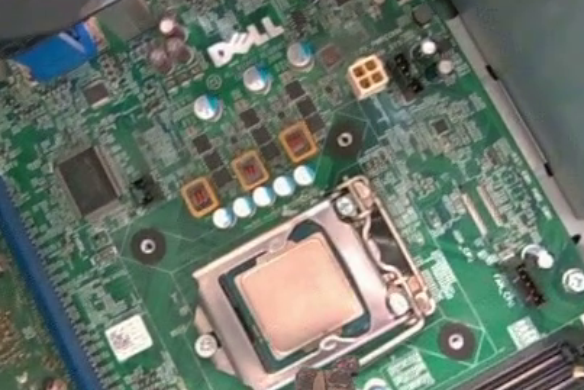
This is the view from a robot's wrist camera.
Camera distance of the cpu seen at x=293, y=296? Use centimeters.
18.5 cm
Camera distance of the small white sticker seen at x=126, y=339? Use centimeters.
19.1 cm
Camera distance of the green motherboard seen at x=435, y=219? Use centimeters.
19.1 cm
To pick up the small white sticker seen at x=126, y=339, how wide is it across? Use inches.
0.5 in
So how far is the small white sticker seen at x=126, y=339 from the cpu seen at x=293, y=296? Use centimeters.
5.8 cm
